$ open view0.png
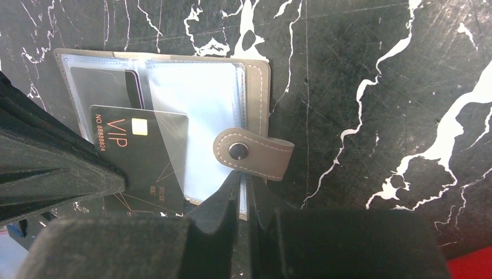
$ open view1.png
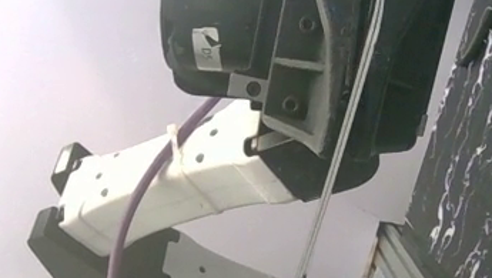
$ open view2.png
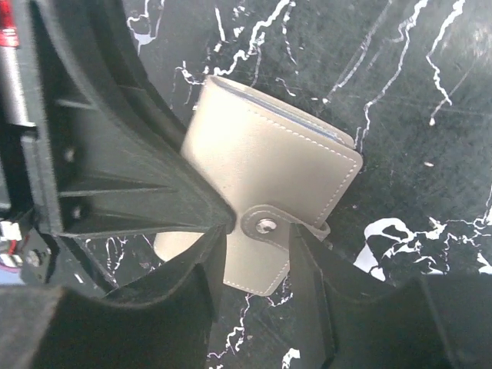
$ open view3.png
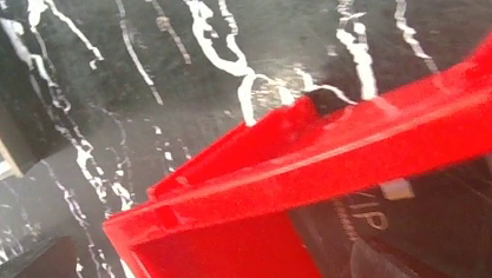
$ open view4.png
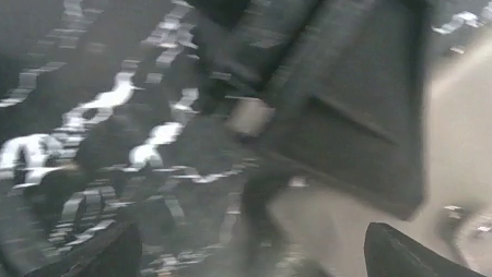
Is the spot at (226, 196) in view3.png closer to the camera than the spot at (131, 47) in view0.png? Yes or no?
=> yes
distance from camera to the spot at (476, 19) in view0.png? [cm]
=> 8.8 cm
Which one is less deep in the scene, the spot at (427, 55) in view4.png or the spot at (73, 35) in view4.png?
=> the spot at (427, 55) in view4.png
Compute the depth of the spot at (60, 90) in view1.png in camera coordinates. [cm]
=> 87.3 cm
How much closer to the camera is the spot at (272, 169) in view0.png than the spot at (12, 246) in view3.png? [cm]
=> 29.6 cm
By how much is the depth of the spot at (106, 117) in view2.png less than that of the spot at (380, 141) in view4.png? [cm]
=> 2.9 cm
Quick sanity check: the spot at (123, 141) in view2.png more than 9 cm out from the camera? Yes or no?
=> yes
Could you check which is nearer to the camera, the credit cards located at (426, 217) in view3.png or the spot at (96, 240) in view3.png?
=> the credit cards located at (426, 217) in view3.png
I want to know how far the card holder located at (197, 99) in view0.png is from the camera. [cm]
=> 14.6 cm
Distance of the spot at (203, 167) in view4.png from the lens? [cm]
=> 23.1 cm
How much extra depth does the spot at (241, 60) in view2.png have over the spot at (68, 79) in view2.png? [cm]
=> 5.0 cm
